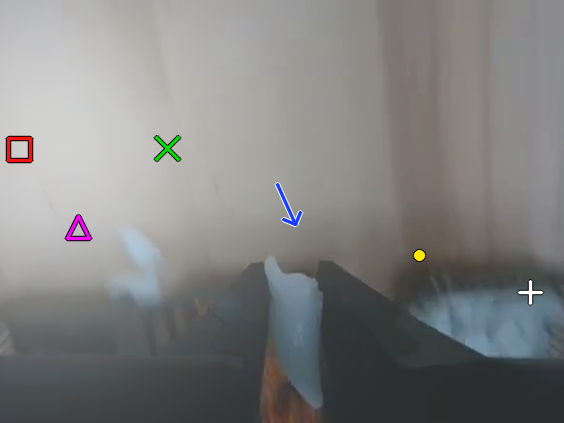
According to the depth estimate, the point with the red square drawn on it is 20.2 cm from the camera.
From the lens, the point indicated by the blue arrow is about 21.9 cm away.
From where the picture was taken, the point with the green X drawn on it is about 20.4 cm away.
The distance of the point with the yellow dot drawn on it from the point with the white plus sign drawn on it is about 5.4 cm.
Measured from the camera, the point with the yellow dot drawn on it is 22.7 cm away.
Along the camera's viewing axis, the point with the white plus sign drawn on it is 19.6 cm out.
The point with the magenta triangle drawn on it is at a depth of 21.7 cm.
